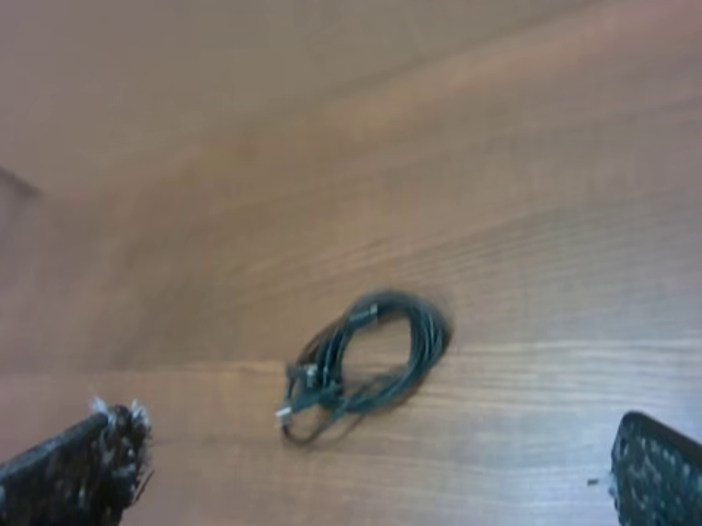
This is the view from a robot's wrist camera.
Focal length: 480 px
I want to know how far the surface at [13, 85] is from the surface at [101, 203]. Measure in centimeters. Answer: roughly 20.6cm
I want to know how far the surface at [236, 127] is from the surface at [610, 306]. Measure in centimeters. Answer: roughly 58.6cm
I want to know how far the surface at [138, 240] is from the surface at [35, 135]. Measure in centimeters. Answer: roughly 30.7cm
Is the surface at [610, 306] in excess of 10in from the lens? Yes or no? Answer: yes
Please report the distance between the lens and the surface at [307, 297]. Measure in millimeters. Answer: roughly 499mm
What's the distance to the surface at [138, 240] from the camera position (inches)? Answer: roughly 28.2in
